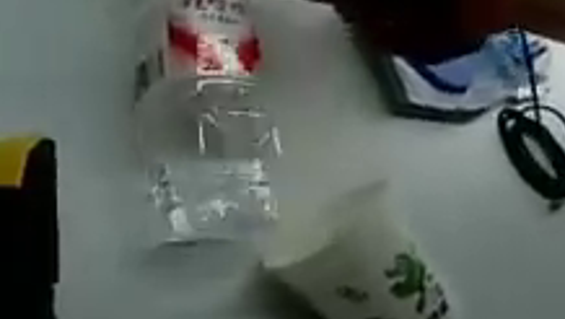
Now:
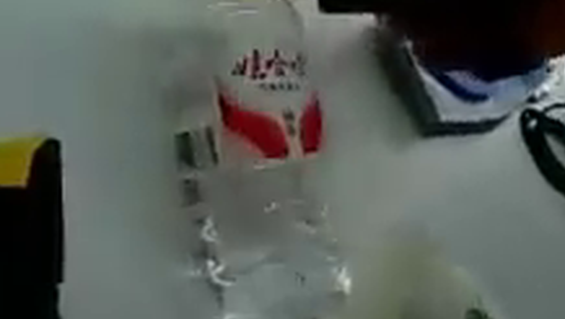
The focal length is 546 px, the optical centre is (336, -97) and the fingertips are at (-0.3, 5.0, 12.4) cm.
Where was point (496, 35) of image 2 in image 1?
[432, 13]
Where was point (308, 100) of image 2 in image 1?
[246, 34]
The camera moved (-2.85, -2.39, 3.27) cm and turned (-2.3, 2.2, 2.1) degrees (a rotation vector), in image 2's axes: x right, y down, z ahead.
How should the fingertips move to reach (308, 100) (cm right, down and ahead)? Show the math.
In image 1: (246, 34)
Lens distortion: small
Corrected for the turn = (246, 34) rotated by (2.3, -2.2, -2.1) degrees = (230, 15)
Shift in y = 15 - 100 = -85 px
Pixels from centre = 15 - (-97) = 112 px
Depth = (focal length × move down - pixels from centre × move ahead) / shift = (546 × (-2.39) - 112 × 3.27) / (-85) = (-1304.94 - 366.24) / (-85) = -1671.18 / (-85) = 19.7 cm
Right of the camera ≈ -1.1 cm
Down from the camera ≈ 7.4 cm
Offset = (right, down, depth) - fingertips = (-1.1, 7.4, 19.7) - (-0.3, 5.0, 12.4) = (-0.8, 2.4, 7.3) cm
Is that point where the fingertips would close? no
